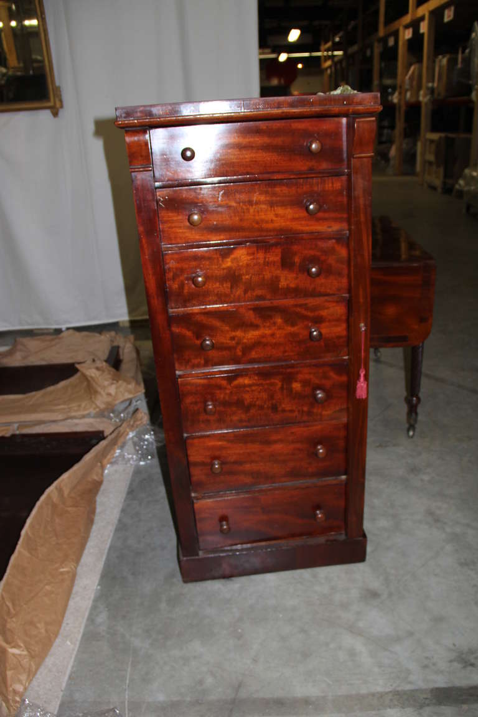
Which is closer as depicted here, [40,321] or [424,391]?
[424,391]

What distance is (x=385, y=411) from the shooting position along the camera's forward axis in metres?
2.46

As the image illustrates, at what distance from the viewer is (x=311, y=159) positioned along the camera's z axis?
48.2 inches

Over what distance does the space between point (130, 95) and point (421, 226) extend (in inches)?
135

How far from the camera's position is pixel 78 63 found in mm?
3033

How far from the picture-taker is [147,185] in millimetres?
1207

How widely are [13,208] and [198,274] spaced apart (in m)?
2.47

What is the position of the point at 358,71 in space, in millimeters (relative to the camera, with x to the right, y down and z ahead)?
(2453, -5880, 11266)

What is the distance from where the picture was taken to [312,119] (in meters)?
1.20

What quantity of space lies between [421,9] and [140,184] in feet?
24.3

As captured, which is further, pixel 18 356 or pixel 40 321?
pixel 40 321

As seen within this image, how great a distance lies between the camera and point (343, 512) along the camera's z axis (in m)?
1.59

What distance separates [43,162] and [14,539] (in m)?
2.35

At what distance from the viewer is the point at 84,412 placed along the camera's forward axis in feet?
7.57

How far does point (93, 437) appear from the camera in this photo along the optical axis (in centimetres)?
220

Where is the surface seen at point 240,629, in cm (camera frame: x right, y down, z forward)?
(0, 70, 143)

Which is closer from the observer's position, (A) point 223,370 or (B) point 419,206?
(A) point 223,370

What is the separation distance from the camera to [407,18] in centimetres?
744

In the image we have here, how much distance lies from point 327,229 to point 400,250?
2.61ft

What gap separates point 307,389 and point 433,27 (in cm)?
723

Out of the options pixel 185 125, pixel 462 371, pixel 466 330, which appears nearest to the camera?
pixel 185 125

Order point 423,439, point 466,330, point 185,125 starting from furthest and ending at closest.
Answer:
1. point 466,330
2. point 423,439
3. point 185,125

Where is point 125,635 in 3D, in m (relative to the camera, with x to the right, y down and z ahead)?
(-0.30, 0.72, 1.43)
